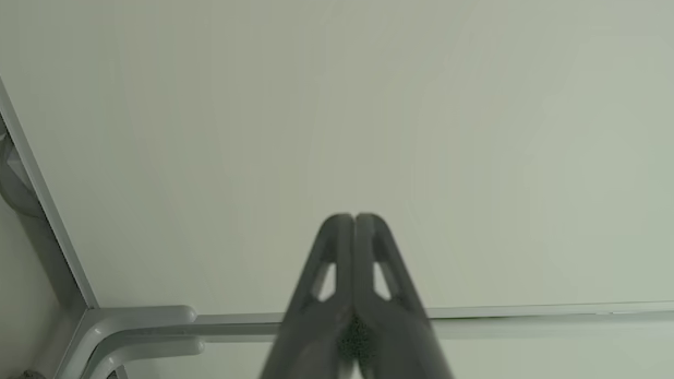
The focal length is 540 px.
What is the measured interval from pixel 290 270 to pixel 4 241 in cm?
42.7

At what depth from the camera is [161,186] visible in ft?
2.560

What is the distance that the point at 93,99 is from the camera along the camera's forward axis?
707mm

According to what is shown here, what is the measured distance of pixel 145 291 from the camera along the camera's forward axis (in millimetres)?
899

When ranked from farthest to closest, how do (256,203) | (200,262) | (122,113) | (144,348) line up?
(144,348)
(200,262)
(256,203)
(122,113)

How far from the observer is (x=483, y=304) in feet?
2.913

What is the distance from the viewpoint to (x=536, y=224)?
78.7 centimetres

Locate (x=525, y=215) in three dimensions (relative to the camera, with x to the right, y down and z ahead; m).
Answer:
(0.282, 0.039, 0.782)

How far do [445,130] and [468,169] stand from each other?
72mm

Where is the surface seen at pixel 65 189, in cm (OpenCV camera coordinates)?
(-39.1, 0.0, 78.9)

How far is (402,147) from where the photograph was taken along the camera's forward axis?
2.391 feet

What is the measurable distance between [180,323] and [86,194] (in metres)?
0.279

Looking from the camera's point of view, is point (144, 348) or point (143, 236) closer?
point (143, 236)

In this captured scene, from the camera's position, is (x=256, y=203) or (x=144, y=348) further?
(x=144, y=348)

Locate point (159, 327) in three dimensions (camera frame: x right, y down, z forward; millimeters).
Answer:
(-304, 237, 933)

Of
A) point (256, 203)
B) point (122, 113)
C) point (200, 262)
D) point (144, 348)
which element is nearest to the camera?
point (122, 113)

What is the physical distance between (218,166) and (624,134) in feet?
1.836

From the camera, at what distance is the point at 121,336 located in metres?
0.953

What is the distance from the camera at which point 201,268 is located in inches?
34.10

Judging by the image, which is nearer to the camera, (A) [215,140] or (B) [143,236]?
(A) [215,140]

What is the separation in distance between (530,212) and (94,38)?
0.633 meters

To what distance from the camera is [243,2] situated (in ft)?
2.065

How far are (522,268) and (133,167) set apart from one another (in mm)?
609
